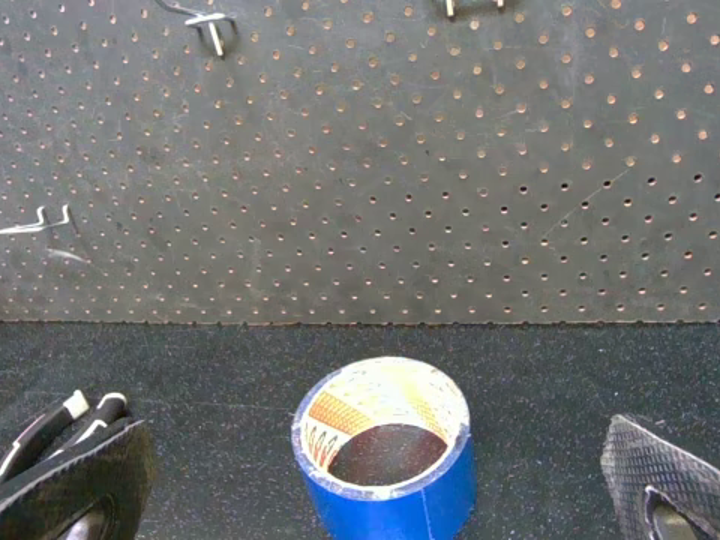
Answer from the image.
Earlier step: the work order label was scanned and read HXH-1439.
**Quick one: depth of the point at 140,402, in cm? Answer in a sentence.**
The range from the camera to the point at 140,402 is 37 centimeters.

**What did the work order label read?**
The work order label read HXH-1439.

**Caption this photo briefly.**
Workbench seen from a gripper camera

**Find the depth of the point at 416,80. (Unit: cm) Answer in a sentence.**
The camera's distance to the point at 416,80 comes out to 31 centimeters.

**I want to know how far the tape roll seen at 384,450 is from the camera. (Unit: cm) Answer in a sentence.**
In this image, the depth of the tape roll seen at 384,450 is roughly 29 centimeters.

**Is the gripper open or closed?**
It is open.

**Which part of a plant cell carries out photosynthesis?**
The chloroplast

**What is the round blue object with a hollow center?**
It is a roll of blue tape.

